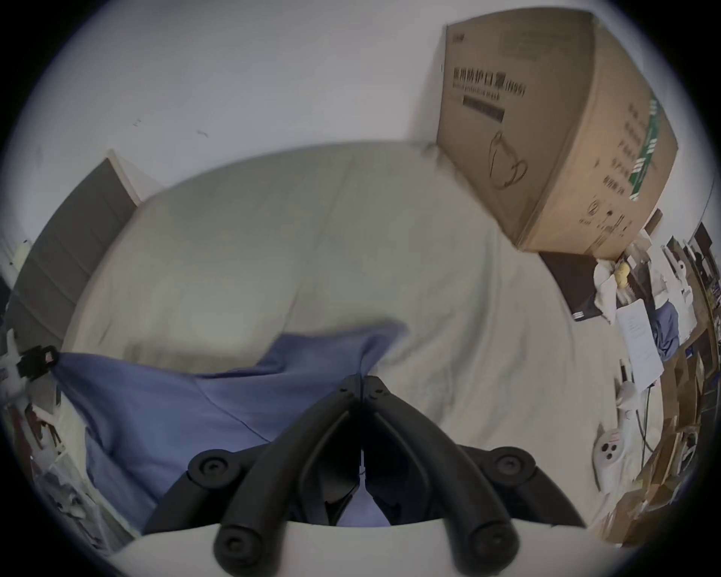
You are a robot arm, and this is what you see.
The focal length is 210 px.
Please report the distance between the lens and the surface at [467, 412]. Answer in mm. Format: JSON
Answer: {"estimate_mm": 199}
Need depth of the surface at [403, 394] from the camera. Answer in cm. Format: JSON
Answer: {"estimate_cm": 21.8}
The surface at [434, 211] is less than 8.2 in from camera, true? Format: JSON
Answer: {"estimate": false}
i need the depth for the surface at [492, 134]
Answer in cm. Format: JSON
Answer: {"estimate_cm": 34.0}
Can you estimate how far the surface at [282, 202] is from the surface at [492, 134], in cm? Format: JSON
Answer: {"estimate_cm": 51.0}
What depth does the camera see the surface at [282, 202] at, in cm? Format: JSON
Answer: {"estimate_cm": 43.7}
